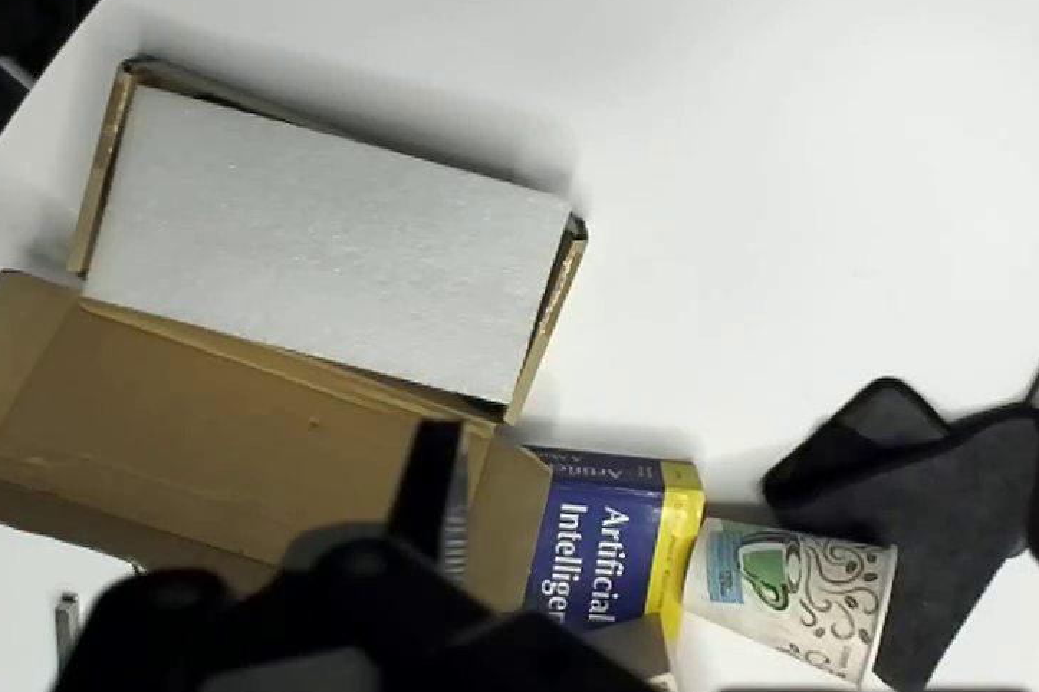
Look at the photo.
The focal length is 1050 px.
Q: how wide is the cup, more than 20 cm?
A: no
